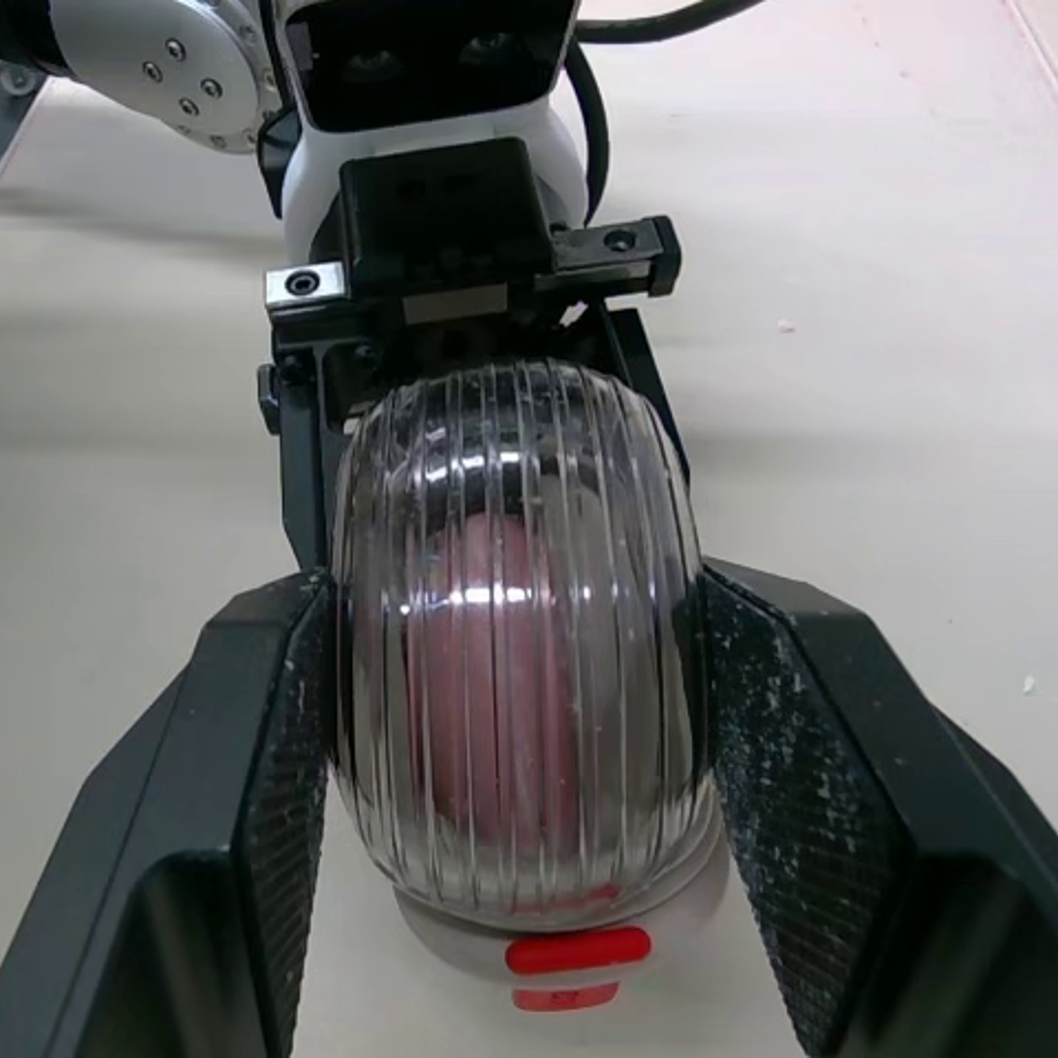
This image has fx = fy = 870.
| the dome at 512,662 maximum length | 7.1 cm. |
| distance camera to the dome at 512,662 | 9.0 cm. |
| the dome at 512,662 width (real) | 4.1 cm. |
